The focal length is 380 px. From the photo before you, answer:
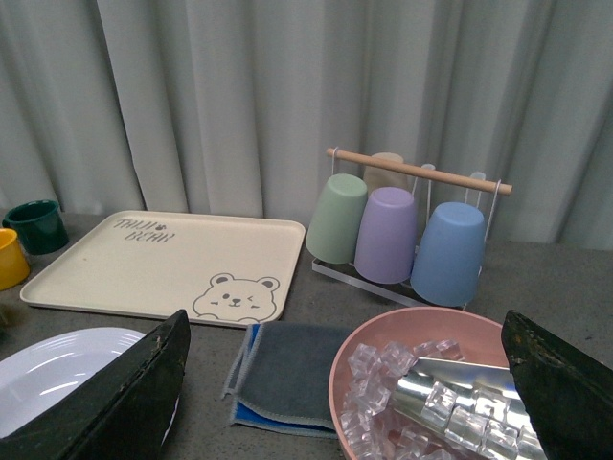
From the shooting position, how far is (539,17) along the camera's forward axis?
531mm

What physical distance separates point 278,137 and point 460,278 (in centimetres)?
37.4

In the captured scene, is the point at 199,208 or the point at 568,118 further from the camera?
the point at 199,208

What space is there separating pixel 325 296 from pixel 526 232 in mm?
408

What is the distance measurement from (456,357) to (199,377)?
27.5 centimetres

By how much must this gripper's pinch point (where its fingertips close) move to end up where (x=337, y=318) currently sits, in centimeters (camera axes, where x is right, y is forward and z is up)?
(3.3, 41.1, -9.0)

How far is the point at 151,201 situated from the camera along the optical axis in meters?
0.73

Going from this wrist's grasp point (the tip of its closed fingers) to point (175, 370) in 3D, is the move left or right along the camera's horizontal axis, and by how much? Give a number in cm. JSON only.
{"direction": "left", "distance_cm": 3.9}

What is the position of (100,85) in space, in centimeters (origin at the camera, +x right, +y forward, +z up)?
(-33.7, 61.6, 24.3)

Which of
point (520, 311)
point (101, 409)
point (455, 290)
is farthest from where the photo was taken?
point (520, 311)

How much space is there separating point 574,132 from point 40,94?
0.89 metres

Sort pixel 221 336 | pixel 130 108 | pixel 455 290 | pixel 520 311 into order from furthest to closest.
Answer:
pixel 130 108
pixel 520 311
pixel 221 336
pixel 455 290

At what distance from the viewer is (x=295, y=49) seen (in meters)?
0.56

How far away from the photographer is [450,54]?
574mm

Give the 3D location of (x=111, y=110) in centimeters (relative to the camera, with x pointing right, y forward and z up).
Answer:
(-33.1, 64.1, 21.0)

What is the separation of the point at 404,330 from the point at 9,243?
22.84 inches

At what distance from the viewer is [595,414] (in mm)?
72

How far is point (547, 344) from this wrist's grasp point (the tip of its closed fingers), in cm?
4.8

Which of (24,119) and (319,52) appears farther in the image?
(24,119)

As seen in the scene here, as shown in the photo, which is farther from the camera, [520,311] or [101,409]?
[520,311]

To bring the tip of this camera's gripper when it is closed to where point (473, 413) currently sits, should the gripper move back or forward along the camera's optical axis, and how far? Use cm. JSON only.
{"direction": "forward", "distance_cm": 19.4}

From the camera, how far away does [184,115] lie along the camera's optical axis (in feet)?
2.14

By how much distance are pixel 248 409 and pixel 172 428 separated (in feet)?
0.25

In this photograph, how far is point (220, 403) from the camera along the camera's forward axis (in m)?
0.40

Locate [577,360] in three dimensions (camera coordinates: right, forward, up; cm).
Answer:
(5.6, 7.8, -2.6)

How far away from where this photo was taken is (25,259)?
0.60 m

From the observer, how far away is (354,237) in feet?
1.66
